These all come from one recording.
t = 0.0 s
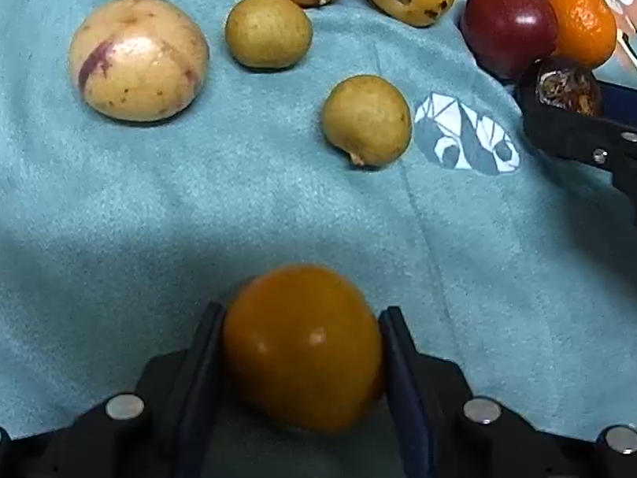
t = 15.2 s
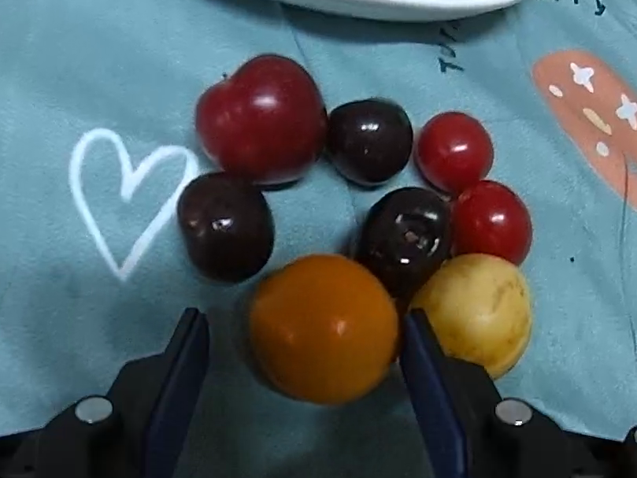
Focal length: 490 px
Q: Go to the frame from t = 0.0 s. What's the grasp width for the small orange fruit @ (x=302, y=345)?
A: about 3.5cm
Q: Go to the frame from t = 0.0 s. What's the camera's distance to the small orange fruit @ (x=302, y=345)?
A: about 9.4cm
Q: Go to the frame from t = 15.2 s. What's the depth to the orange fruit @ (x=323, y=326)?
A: about 10.9cm
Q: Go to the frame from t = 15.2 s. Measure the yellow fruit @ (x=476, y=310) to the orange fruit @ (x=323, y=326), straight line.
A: about 4.1cm
